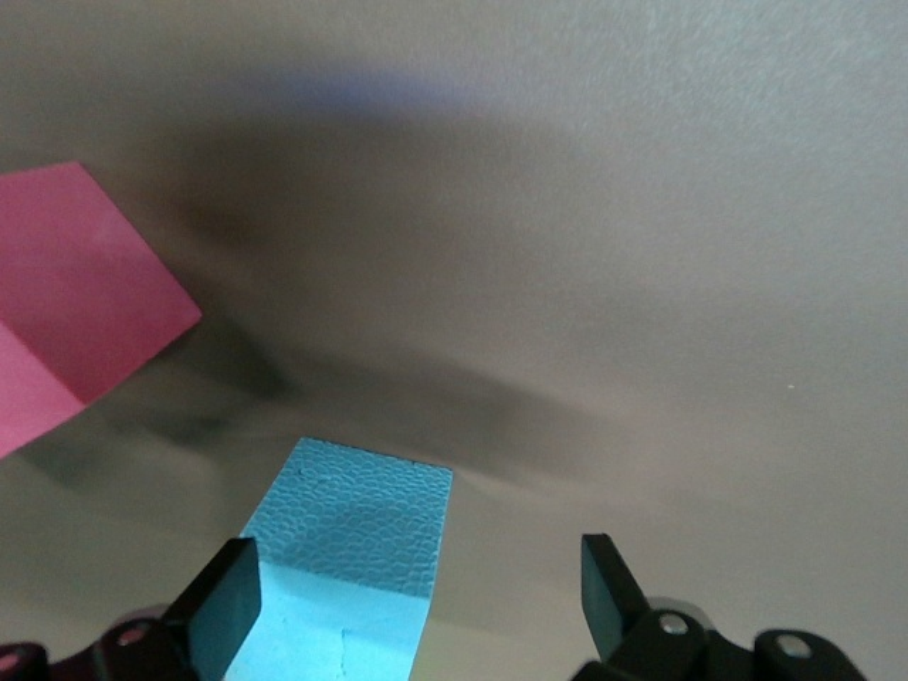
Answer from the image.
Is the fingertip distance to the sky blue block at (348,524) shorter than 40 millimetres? yes
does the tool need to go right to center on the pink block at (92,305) no
